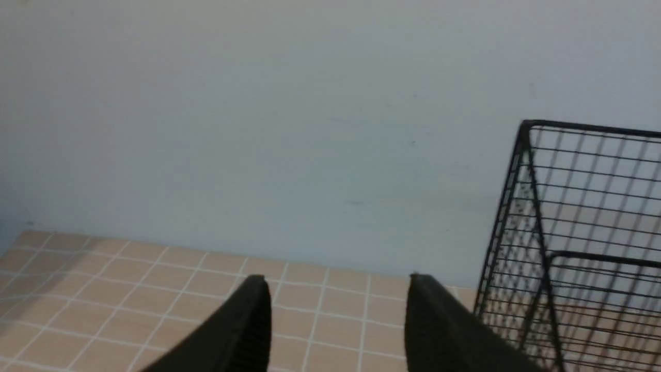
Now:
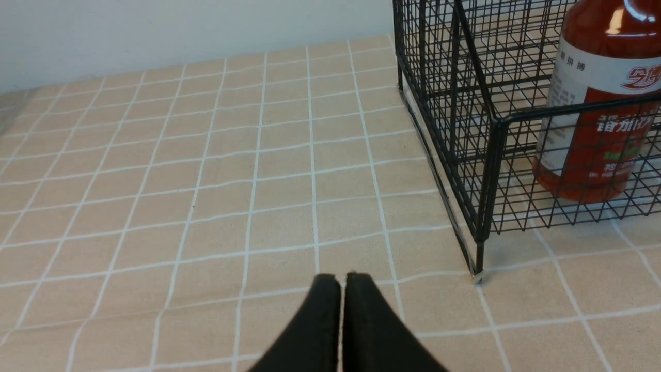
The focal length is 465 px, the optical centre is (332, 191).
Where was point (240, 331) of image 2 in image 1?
out of view
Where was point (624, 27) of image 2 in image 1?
out of view
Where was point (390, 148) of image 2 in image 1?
out of view
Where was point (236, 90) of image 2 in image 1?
[287, 310]
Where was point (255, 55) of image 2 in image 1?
[316, 268]
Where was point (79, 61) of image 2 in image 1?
[149, 227]
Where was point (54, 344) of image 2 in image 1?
out of view
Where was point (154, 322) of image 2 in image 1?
out of view
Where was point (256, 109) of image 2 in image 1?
[301, 347]
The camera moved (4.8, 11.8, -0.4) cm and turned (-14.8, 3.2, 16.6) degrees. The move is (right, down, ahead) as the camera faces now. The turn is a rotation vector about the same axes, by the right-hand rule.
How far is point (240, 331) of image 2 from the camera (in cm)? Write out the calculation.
Same point in image 1: out of view, so can't triangulate
Depth by eye ≈ 27.5 cm
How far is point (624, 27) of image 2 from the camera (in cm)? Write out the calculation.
Same point in image 1: out of view, so can't triangulate
Depth by eye ≈ 23.0 cm
